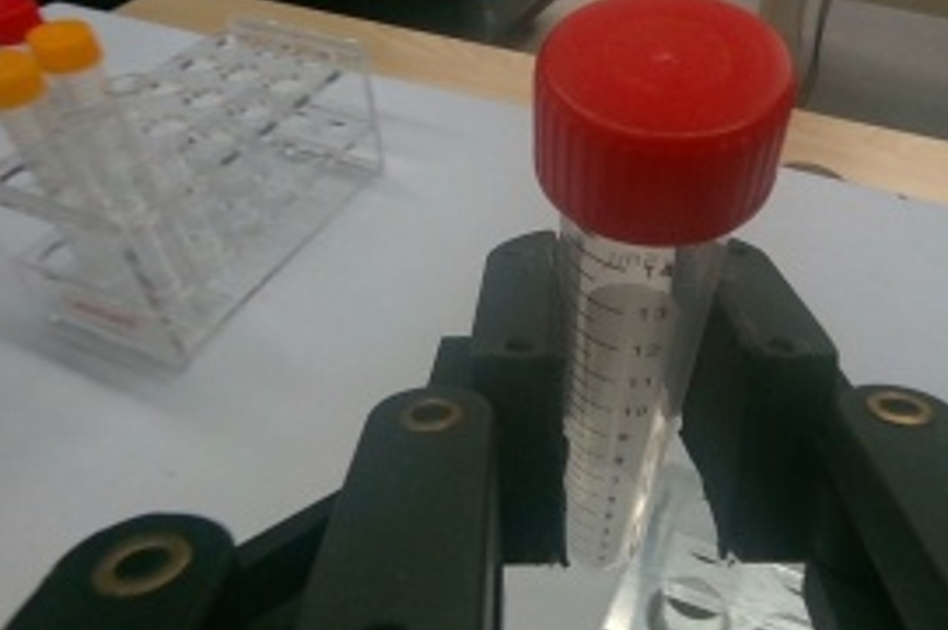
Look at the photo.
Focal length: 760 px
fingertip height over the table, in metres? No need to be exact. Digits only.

0.16

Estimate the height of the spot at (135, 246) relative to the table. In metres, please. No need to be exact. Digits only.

0.06

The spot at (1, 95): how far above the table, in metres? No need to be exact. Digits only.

0.11

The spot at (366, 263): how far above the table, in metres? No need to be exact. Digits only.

0.00

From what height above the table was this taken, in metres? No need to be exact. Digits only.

0.24

